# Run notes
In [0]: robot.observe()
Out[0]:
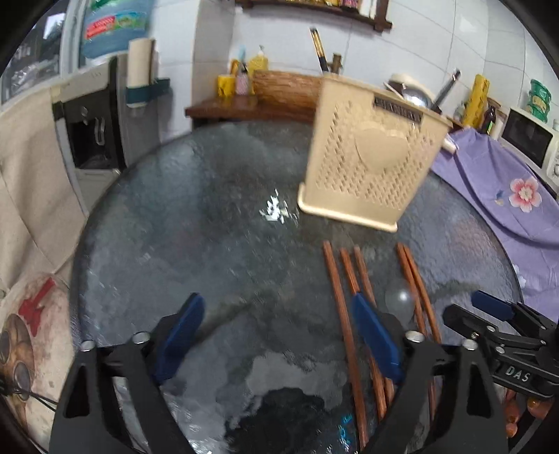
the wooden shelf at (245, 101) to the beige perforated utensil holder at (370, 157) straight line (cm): 75.2
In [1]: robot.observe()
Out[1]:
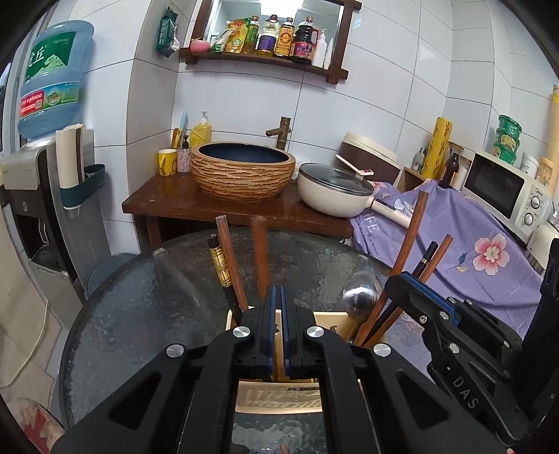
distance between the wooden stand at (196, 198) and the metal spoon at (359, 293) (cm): 62.9
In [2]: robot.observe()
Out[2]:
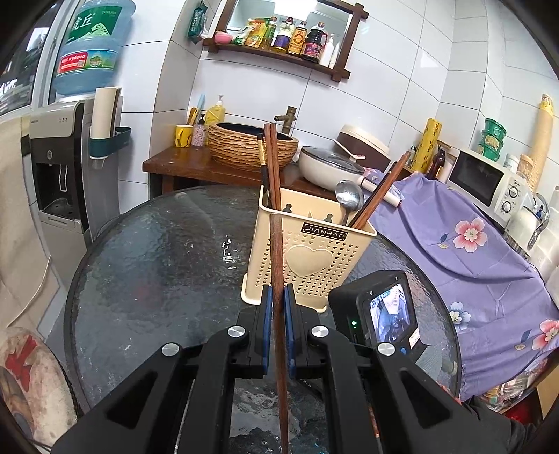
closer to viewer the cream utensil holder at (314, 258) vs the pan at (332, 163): cream utensil holder
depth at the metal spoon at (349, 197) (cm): 28.7
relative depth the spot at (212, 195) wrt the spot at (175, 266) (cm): 23.9
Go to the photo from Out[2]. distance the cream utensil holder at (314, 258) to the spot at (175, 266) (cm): 22.1
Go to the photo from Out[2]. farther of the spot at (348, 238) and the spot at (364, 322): spot at (348, 238)
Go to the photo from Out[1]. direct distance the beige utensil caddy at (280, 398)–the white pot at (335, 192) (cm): 59.2
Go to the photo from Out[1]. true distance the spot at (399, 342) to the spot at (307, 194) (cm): 53.1
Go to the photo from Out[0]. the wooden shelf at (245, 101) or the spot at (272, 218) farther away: wooden shelf at (245, 101)
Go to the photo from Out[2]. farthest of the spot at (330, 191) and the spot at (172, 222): spot at (330, 191)
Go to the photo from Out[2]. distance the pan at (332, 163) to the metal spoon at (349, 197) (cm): 51.1
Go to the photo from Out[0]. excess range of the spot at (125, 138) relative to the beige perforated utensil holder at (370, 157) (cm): 35.7
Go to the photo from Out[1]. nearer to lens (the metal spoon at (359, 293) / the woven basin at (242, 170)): metal spoon
